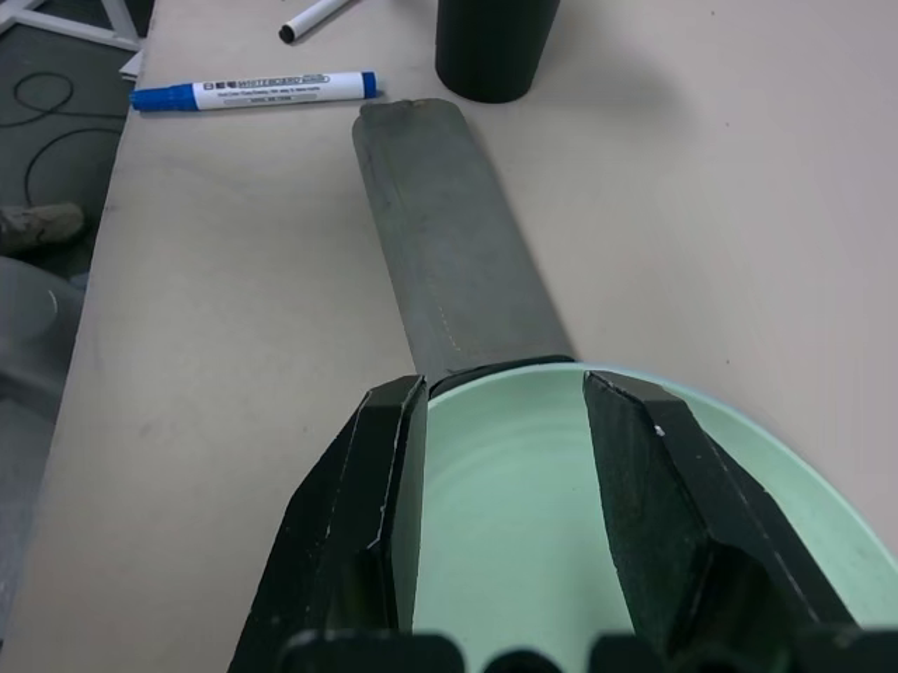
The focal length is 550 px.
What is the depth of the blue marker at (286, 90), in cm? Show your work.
True span ≈ 11.3 cm
Edge pixels: (130, 102), (377, 84)
Span in the image = √((377 − 130)² + (102 − 84)²) = 248 px
Distance from the camera = focal length × true span / span in the image = 550 × 11.3 / 248 = 25.1 cm
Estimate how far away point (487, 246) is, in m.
0.201
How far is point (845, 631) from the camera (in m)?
0.049
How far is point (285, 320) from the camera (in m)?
0.205
